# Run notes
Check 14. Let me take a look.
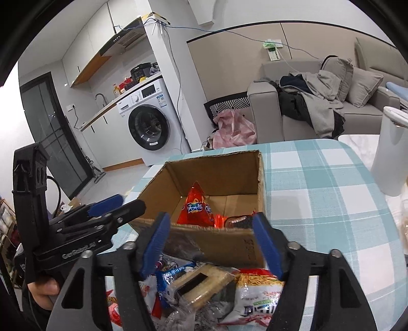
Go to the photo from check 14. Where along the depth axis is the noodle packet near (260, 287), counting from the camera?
0.148m
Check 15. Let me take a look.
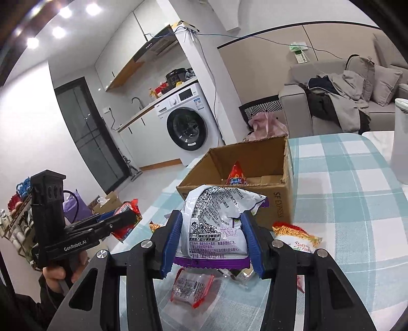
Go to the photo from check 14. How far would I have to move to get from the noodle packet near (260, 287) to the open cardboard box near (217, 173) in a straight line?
0.243m
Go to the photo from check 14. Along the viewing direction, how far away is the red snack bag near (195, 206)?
0.272m
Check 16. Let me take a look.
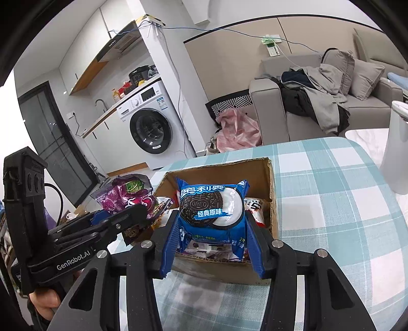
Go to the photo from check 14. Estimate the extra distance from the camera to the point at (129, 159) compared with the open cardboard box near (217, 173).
1.768m
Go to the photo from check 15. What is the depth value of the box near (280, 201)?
0.218m
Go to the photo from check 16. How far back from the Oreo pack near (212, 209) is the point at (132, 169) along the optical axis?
2.120m
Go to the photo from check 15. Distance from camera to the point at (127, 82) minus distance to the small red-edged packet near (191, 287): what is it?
2.136m
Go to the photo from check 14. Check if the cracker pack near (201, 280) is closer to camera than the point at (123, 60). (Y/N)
Y
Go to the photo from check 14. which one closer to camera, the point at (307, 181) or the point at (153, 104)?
The point at (307, 181)
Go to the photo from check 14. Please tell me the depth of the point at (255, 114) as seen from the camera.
1.137m
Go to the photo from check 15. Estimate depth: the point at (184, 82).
1.640m
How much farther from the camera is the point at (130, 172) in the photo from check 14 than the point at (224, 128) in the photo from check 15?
0.363m
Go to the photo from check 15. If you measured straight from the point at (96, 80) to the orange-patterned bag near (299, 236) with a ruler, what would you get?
3.580m
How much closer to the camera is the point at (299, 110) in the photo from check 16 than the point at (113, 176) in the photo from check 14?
1.260m
